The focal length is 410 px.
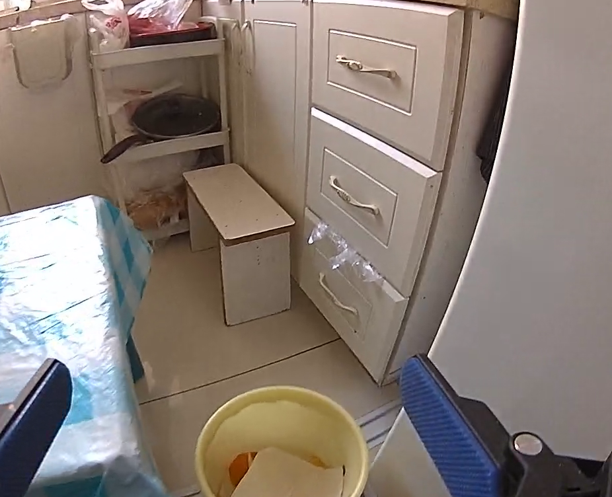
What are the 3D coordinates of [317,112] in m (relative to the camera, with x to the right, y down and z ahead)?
(0.027, -0.256, 0.745)

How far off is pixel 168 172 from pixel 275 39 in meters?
0.556

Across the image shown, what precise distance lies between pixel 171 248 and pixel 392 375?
2.543ft

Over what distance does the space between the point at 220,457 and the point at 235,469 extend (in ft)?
0.229

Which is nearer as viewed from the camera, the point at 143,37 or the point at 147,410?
the point at 147,410

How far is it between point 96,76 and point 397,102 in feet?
2.545

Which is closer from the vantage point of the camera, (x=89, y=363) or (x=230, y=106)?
(x=89, y=363)

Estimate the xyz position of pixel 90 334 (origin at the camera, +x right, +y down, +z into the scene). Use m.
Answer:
(-0.219, 0.089, 0.369)

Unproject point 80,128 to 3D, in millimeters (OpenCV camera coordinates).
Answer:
(-702, -390, 1112)

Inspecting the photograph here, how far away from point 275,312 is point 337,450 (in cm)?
52.6

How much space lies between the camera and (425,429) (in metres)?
0.100

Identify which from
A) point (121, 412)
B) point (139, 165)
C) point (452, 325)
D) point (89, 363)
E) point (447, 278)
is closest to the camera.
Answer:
point (121, 412)

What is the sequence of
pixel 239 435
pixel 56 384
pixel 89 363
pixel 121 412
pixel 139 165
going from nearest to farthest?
pixel 56 384
pixel 121 412
pixel 89 363
pixel 239 435
pixel 139 165

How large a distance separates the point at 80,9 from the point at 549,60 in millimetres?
1218

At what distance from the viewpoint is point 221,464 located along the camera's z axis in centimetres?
51.3

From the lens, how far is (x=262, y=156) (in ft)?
3.365

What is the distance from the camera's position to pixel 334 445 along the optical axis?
0.539m

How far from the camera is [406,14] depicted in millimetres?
472

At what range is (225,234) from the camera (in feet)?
2.785

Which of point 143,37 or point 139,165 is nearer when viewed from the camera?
point 143,37

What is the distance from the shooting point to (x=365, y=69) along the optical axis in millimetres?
558

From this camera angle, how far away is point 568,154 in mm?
238

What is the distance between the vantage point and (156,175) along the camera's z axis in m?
1.145
